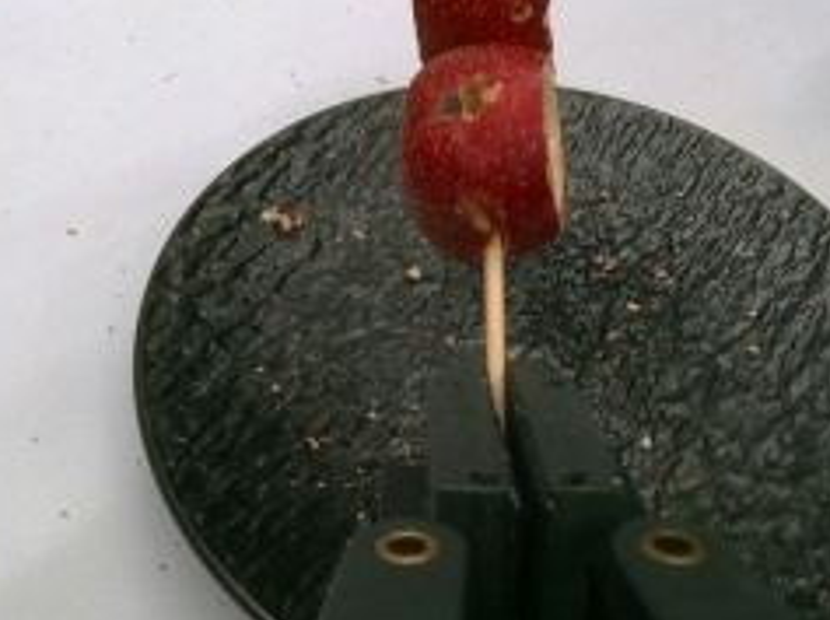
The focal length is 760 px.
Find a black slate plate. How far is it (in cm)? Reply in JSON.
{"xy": [719, 310], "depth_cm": 22.2}
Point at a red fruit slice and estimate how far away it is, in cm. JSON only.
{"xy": [481, 127], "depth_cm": 10.1}
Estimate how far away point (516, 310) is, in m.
0.22
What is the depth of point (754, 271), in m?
0.23
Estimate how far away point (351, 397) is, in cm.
19.4
